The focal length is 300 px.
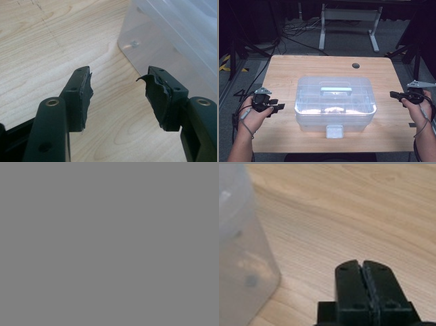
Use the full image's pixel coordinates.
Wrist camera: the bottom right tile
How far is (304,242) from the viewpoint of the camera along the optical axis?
29.0 cm

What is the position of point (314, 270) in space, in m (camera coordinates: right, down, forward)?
(-0.012, 0.024, 0.267)

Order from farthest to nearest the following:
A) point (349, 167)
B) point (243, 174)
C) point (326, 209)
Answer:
point (349, 167)
point (326, 209)
point (243, 174)

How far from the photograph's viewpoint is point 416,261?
0.860 feet

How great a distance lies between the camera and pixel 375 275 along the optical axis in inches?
3.96

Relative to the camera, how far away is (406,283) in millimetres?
249

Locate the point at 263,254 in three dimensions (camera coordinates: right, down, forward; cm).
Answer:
(-4.8, 0.7, 22.6)

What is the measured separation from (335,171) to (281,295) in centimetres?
16.9

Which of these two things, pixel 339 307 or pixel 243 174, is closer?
pixel 339 307

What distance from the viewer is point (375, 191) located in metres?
0.32

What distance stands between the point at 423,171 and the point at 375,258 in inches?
5.23

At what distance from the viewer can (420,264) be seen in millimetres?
260

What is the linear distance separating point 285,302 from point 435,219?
165 millimetres

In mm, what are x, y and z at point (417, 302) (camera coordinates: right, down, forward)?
(74, 47, 237)

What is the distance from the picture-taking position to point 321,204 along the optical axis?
320 mm

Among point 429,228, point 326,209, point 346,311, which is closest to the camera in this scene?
point 346,311

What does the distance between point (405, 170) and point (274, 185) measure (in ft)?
0.49

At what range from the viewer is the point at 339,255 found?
27.5 centimetres

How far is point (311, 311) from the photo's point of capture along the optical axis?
242mm

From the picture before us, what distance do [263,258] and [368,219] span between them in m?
0.12

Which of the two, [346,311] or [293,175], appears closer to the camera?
[346,311]

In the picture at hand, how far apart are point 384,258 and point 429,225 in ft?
0.20

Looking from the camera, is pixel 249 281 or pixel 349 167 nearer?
pixel 249 281
